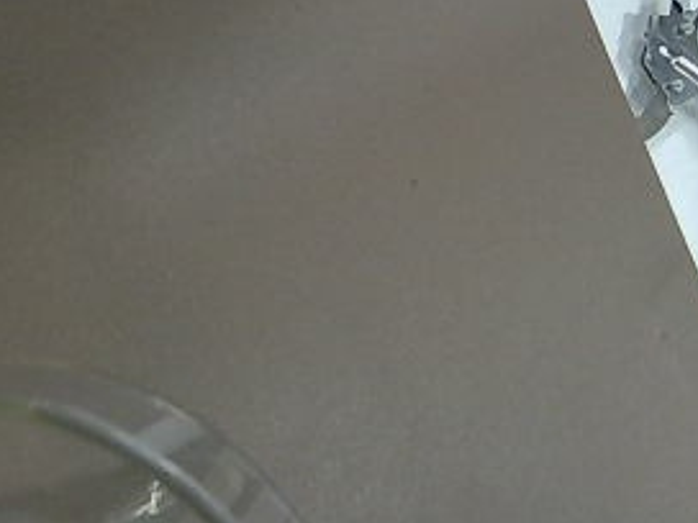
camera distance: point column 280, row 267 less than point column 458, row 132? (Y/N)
Y
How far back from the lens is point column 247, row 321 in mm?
334 mm
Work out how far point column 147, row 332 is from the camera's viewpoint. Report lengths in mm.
313 mm
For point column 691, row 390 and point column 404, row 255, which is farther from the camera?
point column 691, row 390
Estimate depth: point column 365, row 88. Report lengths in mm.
372 mm
